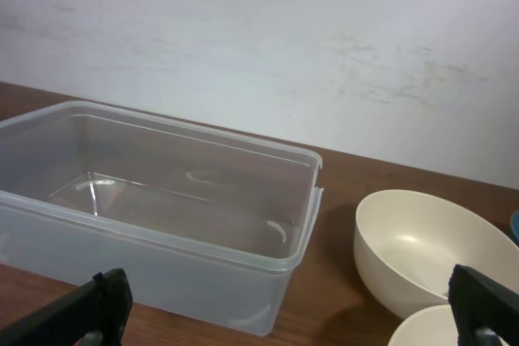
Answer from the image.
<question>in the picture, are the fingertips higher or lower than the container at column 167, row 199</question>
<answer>lower</answer>
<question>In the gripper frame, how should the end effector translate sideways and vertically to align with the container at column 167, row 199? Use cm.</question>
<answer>14.9 left / 12.9 down</answer>
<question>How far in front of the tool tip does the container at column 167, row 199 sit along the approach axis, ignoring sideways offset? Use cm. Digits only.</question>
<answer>27.7</answer>
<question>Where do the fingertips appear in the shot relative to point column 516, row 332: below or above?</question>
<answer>above</answer>
